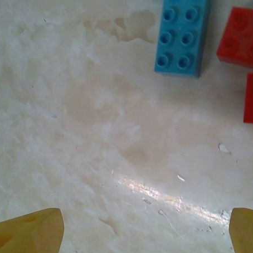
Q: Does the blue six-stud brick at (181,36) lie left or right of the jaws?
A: Right
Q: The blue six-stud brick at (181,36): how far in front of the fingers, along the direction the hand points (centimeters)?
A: Roughly 10 centimeters
